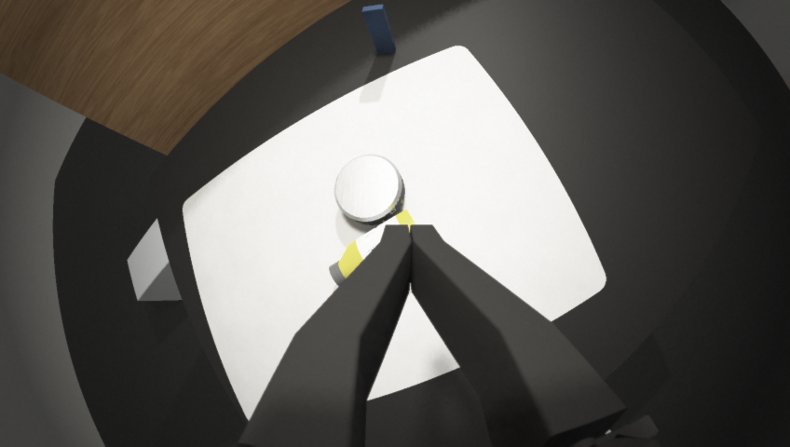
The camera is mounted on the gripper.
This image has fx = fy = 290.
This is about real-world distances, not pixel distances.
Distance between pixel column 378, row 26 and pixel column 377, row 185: 24.0 centimeters
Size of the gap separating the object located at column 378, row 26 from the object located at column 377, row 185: 19.5 centimeters
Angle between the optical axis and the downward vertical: 14 degrees
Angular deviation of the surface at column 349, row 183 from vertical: 90 degrees
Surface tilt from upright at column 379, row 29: 0 degrees
